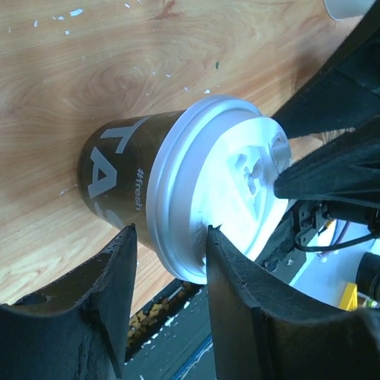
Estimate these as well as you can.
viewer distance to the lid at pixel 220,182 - 6 inches
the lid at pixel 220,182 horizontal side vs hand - right
